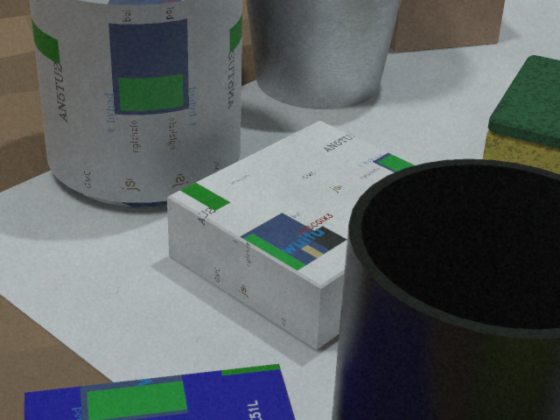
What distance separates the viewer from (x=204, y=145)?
0.397 metres

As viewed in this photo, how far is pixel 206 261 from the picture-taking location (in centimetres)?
36.3

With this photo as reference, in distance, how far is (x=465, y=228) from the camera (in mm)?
277

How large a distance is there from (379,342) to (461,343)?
23 mm

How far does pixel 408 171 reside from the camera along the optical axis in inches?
10.29

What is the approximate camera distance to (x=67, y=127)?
15.36 inches

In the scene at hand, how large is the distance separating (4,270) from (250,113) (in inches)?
6.11

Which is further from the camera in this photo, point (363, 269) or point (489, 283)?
point (489, 283)

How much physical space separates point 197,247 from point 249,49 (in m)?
0.202

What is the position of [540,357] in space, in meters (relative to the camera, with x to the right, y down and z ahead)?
(0.055, 0.031, 0.211)

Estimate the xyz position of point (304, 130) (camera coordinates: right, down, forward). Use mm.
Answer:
(10, -32, 408)

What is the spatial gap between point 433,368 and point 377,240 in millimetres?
52

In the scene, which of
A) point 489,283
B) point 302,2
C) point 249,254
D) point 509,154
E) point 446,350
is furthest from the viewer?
point 302,2

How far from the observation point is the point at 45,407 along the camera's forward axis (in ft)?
0.897

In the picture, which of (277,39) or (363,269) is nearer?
(363,269)

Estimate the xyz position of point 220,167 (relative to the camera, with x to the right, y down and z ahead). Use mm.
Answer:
(-24, -17, 411)

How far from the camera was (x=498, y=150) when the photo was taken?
15.95 inches

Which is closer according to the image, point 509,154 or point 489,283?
point 489,283

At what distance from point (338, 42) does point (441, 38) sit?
0.342ft

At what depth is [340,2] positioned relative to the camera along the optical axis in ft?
1.460

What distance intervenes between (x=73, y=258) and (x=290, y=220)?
8.7 centimetres

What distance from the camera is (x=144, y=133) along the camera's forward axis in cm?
38.2

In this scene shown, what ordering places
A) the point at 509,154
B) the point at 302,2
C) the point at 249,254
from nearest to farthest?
1. the point at 249,254
2. the point at 509,154
3. the point at 302,2
